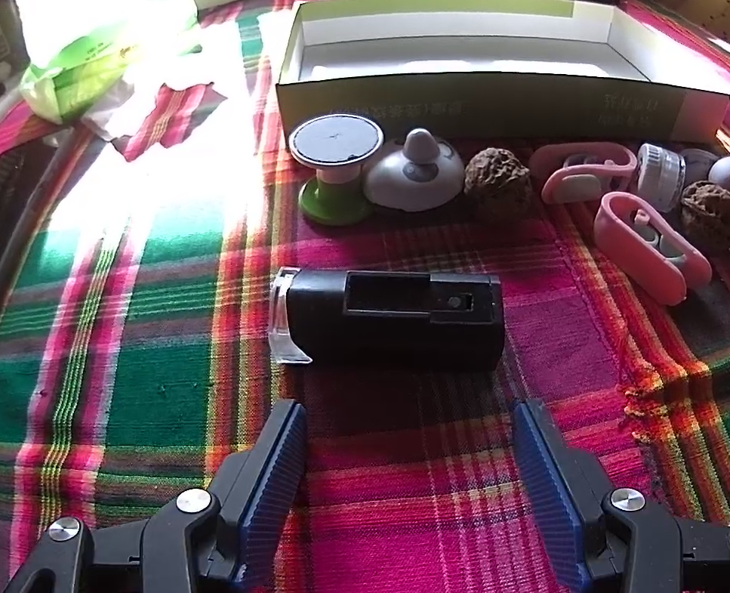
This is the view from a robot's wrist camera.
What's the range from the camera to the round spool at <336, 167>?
The depth is 15.2 cm.
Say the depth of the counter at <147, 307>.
About 15.9 cm.
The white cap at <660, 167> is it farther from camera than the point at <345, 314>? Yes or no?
Yes
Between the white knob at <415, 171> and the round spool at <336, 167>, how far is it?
Estimated: 3.1 cm.
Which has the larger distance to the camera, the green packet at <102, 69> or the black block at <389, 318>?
I'd go with the green packet.
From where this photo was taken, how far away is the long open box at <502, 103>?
Around 18.8 cm.
